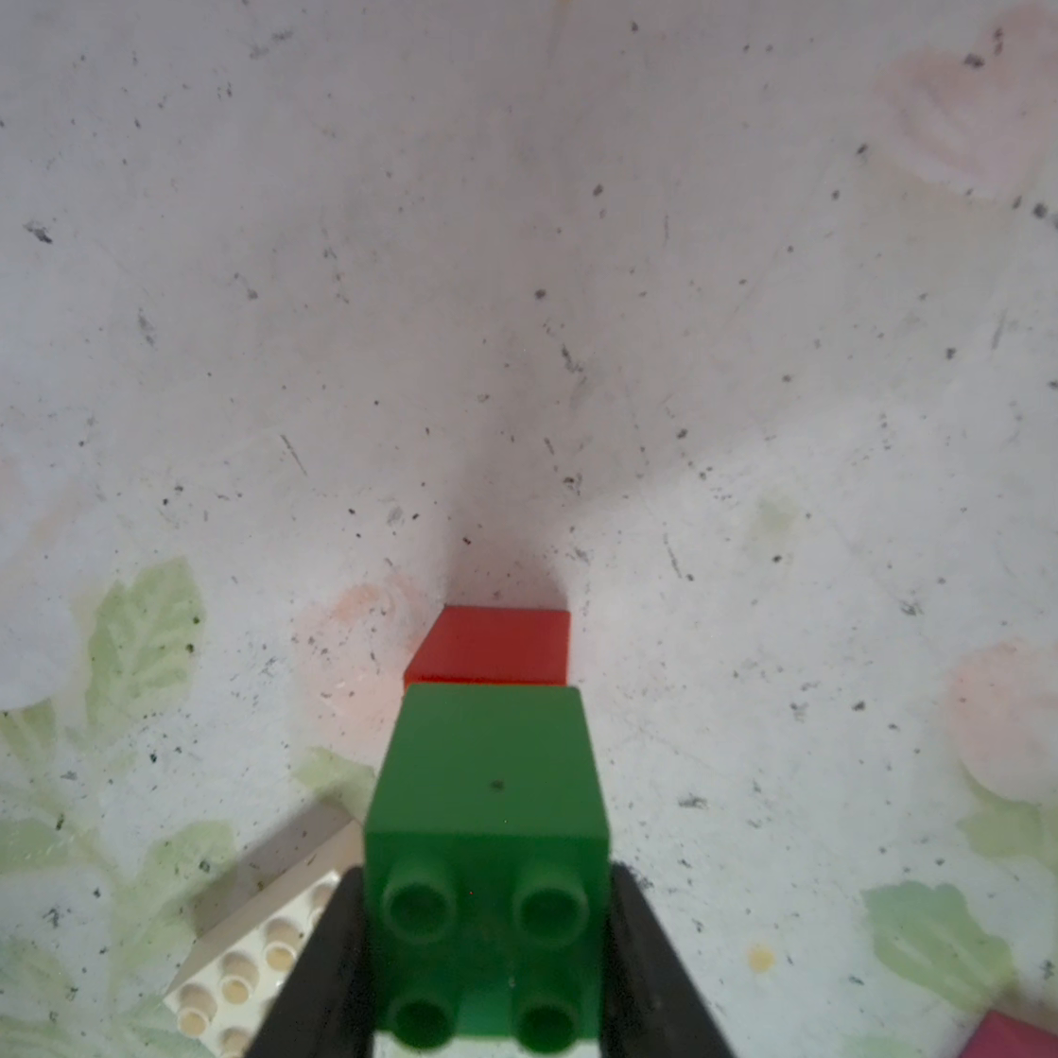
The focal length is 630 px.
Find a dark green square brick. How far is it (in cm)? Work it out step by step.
Location: (489, 847)
Endpoints: (366, 865), (608, 871)
Size in pixels = √((608 - 366)² + (871 - 865)²) = 242 px
Real size ≈ 3.1 cm
Depth = focal length · real size / size in pixels = 630 · 3.1 / 242 = 8.1 cm
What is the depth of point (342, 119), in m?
0.138
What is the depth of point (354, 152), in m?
0.140
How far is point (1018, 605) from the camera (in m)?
0.150
